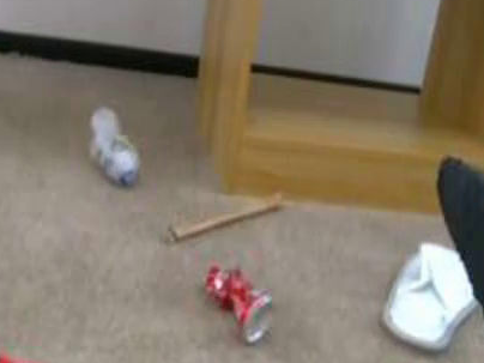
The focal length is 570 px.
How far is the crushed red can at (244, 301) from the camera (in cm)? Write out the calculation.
Physical size ≈ 10.1 cm
Edge pixels: (217, 264), (267, 332)
Apparent size = sqrt((267 - 217)^2 + (332 - 264)^2) = 84 px
Distance from the camera = focal length * physical size / apparent size = 570 * 10.1 / 84 = 68.5 cm
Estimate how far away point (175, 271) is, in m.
0.80
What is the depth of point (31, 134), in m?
1.12
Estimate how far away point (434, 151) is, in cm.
106.9
